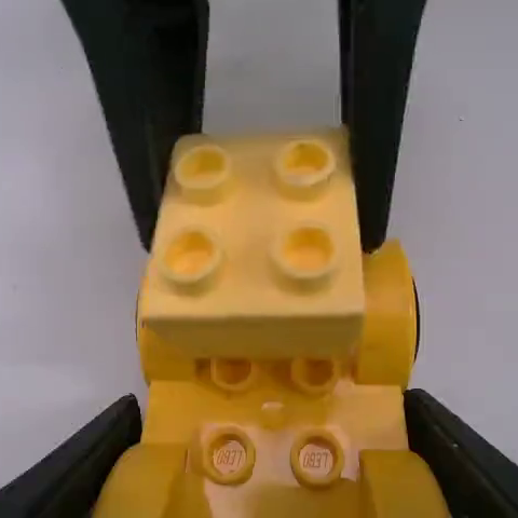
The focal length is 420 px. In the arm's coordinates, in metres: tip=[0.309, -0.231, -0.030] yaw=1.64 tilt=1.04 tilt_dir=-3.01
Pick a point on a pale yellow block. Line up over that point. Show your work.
Pale yellow block: pixel (256, 243)
Where the gripper would land: (272, 415)
Error right in the image ≈ 0.002 m
Error up in the image ≈ 0.016 m
Image right, in the arm's axes = (cos(yaw), sin(yaw)) = (cos(1.64), sin(1.64)) = (-0.069, 0.998)
Image up, in the arm's axes = (-sin(yaw), cos(yaw)) = (-0.998, -0.069)
Move = error right × image right + error up × image up = 0.002 × (-0.069, 0.998) + 0.016 × (-0.998, -0.069) = (-0.016, 0.001) m
New position = tip + move = (0.309, -0.231) + (-0.016, 0.001) = (0.293, -0.230) m
Distance to move = √((-0.016)² + 0.001²) = 0.016 m
Lined up to begin with (within 0.02 m)? 0.016 < 0.02, so yes
